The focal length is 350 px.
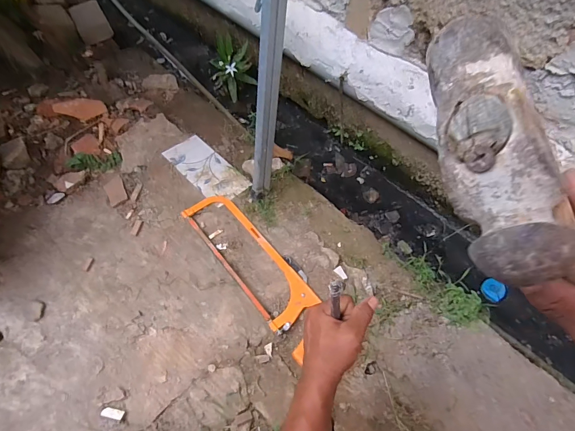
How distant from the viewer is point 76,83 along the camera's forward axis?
1.053 m

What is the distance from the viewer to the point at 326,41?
904 millimetres

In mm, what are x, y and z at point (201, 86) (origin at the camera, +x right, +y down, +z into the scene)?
(-318, -477, 1284)

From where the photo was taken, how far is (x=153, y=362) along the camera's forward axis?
2.239 feet

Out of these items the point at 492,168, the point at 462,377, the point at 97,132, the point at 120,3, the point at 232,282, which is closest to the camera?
the point at 492,168

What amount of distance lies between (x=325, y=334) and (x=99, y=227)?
2.162ft

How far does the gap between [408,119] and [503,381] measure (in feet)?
1.824

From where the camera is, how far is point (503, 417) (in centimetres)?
60.8

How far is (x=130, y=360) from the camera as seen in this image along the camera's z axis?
0.684 meters

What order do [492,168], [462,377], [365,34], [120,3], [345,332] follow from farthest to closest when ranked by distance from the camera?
1. [120,3]
2. [365,34]
3. [462,377]
4. [345,332]
5. [492,168]

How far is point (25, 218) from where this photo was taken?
849 mm

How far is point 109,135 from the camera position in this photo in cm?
95.3

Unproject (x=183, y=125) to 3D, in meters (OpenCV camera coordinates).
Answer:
(-0.308, -0.267, 1.026)

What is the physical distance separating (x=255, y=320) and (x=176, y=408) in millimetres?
210

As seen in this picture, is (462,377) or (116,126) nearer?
(462,377)

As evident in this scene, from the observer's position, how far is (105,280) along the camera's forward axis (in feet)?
2.513

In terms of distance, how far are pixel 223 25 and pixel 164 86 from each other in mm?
313

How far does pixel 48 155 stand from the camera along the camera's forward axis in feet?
2.997

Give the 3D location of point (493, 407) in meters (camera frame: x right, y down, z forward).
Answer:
(0.365, 0.341, 0.617)

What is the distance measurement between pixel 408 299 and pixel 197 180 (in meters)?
0.571

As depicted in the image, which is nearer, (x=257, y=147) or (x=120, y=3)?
(x=257, y=147)

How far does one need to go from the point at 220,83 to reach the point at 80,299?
33.71 inches

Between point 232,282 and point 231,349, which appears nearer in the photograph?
point 231,349
